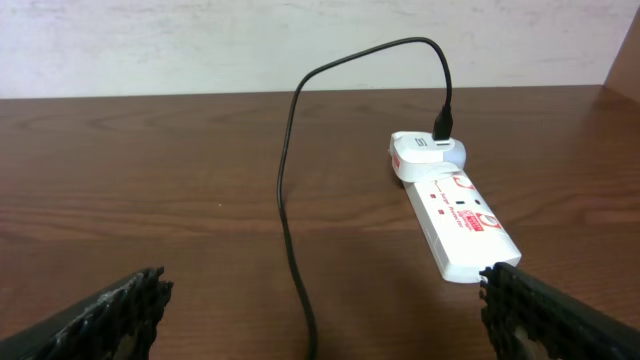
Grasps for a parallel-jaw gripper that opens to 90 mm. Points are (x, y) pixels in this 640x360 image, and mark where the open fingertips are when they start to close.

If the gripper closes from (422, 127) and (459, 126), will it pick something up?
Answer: Yes

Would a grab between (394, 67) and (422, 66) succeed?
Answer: No

